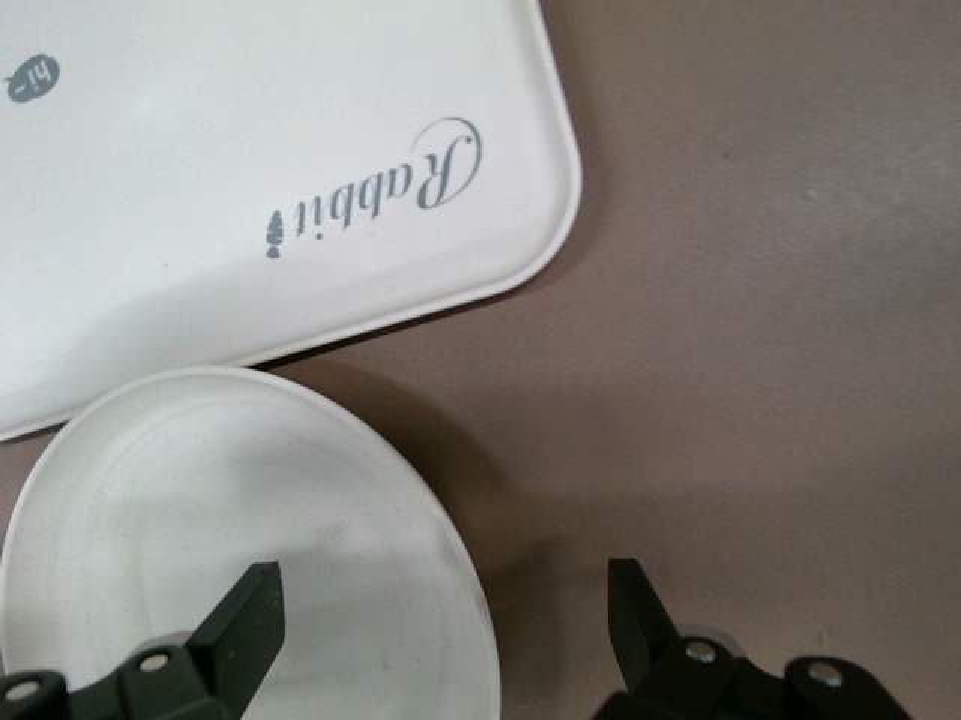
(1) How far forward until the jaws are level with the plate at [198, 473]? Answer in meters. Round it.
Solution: 0.06 m
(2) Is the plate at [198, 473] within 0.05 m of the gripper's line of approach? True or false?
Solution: False
